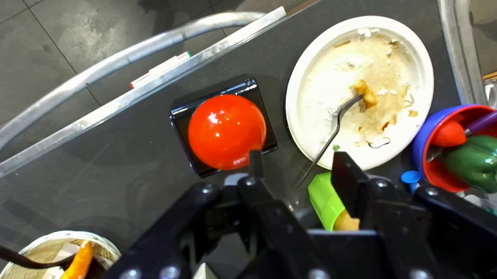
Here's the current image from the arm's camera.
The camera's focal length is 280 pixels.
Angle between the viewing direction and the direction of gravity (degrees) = 18
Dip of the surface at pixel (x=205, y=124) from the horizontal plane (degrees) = 30
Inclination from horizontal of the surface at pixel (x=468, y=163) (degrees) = 75
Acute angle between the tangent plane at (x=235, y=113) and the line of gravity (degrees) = 57
